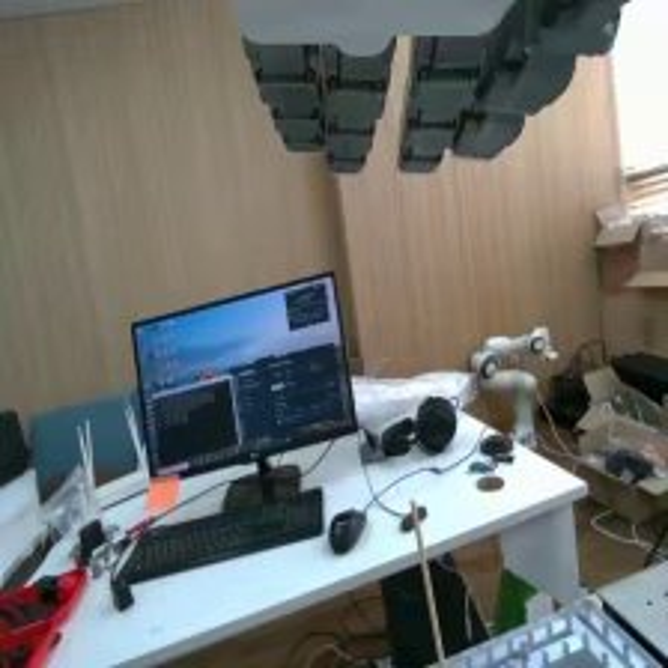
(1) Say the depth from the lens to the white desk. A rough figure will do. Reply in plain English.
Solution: The distance from the camera to the white desk is 34 in.
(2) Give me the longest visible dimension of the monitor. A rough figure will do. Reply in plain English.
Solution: The span of the monitor along its longest direction is 21 in.
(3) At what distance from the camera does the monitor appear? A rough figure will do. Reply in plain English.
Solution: Judging by eye, the monitor is 42 in from the camera.
